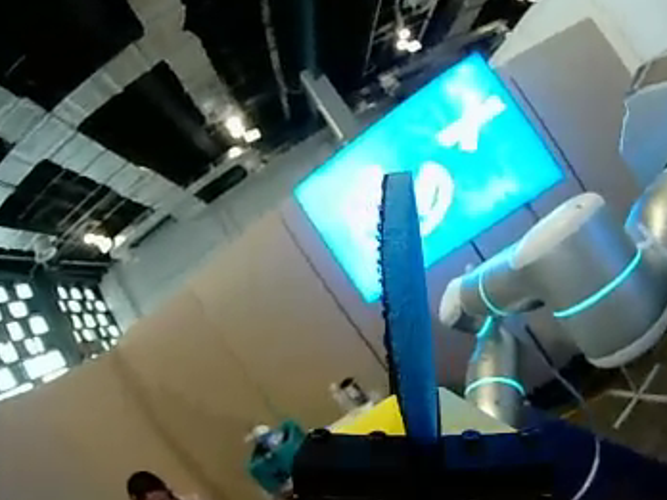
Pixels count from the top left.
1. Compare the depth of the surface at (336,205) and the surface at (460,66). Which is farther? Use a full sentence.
Comparing the surface at (460,66) and the surface at (336,205), the more distant object is the surface at (336,205).
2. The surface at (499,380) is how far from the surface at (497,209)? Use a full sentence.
The Euclidean distance from the surface at (497,209) to the surface at (499,380) measures 1.15 meters.
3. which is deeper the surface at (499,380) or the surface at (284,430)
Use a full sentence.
Between the surface at (499,380) and the surface at (284,430), the object deeper in the scene is the surface at (284,430).
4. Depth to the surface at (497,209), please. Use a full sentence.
In camera coordinates, the surface at (497,209) has a depth of 1.58 meters.
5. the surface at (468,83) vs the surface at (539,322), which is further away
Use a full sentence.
Checking the surface at (468,83) against the surface at (539,322), the farther from the camera turns out to be the surface at (539,322).
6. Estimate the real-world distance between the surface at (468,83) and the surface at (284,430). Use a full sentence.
The distance from the surface at (468,83) to the surface at (284,430) is 1.95 meters.
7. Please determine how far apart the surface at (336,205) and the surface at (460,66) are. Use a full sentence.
The actual distance between the surface at (336,205) and the surface at (460,66) is close to 0.81 meters.
